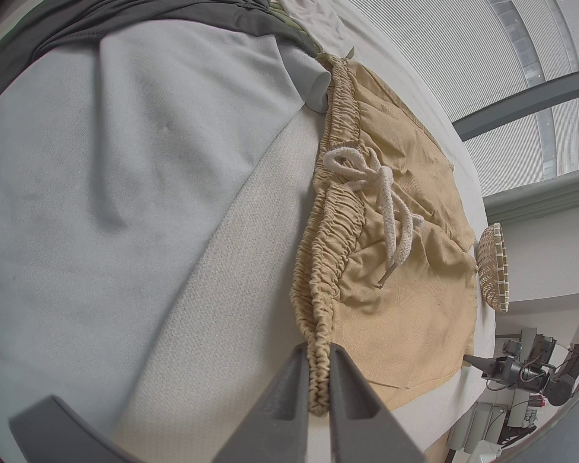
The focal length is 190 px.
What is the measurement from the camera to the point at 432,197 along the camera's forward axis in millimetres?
205

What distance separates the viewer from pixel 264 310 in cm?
10.4

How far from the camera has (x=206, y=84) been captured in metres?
0.10

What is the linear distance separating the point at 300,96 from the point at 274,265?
0.456ft

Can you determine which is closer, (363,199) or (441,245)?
(363,199)

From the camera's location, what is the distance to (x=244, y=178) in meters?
0.12

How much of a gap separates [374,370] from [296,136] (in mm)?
198

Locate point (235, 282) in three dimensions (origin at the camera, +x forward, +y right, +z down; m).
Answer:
(0.101, -0.030, 0.027)

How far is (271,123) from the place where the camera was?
131 millimetres

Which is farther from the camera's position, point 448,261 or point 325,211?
point 448,261

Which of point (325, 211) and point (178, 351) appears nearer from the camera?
point (178, 351)

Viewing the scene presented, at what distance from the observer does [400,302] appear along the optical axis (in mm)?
156

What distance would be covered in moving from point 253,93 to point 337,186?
89 mm

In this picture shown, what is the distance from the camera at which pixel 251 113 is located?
0.12 metres

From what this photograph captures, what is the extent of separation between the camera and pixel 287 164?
13.7 centimetres

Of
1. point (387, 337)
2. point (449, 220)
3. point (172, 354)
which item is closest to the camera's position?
point (172, 354)

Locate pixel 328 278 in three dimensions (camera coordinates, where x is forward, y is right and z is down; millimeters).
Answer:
(98, 20, 25)

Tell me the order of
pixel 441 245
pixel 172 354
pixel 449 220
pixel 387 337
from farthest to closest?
pixel 449 220 → pixel 441 245 → pixel 387 337 → pixel 172 354

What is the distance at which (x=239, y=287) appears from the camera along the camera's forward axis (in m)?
0.10

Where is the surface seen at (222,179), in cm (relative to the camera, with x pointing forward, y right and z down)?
(10.4, -3.7, -2.9)

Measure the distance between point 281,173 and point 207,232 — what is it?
0.214 feet

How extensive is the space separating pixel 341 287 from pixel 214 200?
87 millimetres
